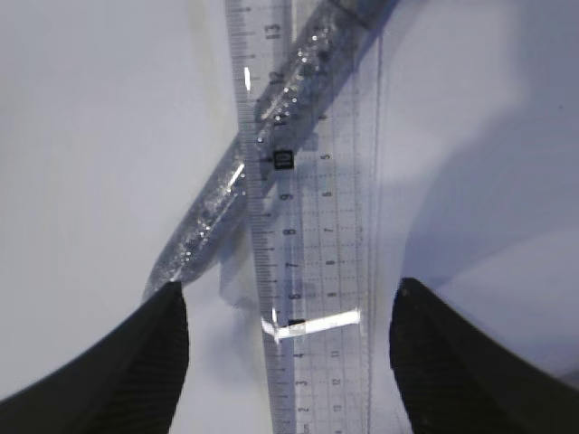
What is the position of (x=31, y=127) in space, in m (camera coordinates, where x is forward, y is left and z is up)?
(0.142, 0.082, 0.023)

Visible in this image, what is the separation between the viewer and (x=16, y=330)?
0.536ft

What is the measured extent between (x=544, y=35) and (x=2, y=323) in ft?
0.64

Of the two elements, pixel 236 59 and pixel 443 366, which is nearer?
pixel 443 366

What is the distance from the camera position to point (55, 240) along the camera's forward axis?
0.15m

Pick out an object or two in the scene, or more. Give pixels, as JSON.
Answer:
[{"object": "transparent plastic ruler", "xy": [312, 299]}]

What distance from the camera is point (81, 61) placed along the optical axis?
132 mm

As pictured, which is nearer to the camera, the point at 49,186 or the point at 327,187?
the point at 327,187

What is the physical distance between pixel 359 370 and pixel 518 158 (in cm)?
7.6

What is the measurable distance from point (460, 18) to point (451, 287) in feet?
0.23

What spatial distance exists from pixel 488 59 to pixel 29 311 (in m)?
0.17

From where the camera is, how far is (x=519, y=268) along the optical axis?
121mm

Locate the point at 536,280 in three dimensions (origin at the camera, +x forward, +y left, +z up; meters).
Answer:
(0.120, -0.066, -0.022)

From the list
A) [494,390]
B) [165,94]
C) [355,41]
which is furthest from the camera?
[165,94]

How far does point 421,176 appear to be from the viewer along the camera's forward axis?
12.0 cm

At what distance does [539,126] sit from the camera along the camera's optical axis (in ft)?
0.36

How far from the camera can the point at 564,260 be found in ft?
0.39

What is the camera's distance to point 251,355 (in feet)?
0.47
